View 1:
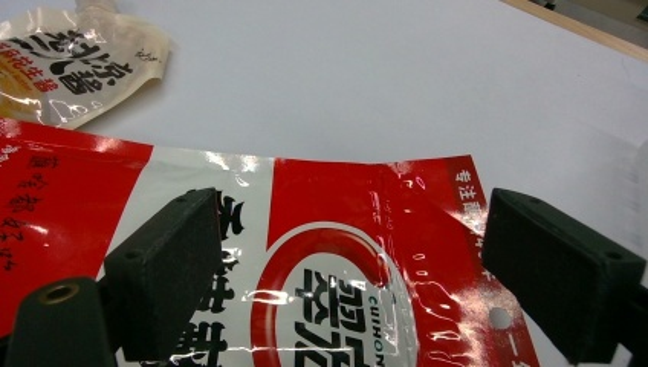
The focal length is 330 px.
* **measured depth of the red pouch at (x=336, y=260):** 142mm
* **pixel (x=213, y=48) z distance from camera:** 216mm
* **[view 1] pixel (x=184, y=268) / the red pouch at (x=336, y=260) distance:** 78mm
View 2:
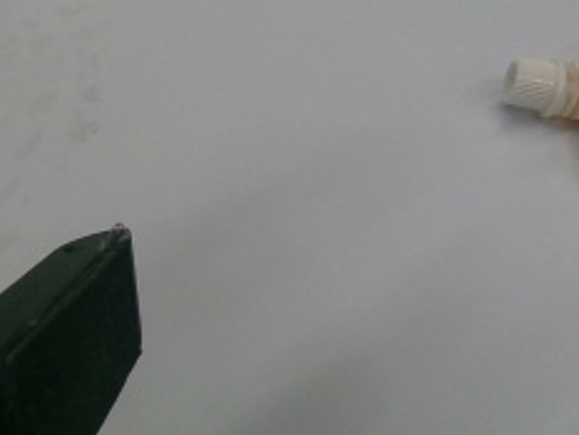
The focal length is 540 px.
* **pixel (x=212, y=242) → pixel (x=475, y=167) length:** 95mm
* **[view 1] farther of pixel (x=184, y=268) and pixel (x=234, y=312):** Pixel (x=234, y=312)
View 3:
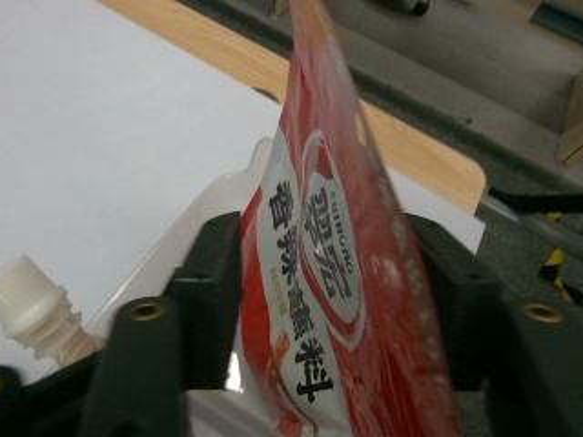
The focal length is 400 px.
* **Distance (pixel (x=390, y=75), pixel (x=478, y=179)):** 1138mm
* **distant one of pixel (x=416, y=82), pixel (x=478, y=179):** Pixel (x=416, y=82)
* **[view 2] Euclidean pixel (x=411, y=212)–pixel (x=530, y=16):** 125mm
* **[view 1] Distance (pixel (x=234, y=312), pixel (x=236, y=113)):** 108mm
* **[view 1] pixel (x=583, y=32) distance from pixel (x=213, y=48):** 384mm
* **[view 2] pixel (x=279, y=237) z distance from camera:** 179mm
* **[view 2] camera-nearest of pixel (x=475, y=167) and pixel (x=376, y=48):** Pixel (x=475, y=167)
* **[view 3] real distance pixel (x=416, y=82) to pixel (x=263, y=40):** 576mm
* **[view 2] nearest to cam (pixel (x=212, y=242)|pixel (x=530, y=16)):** Pixel (x=212, y=242)
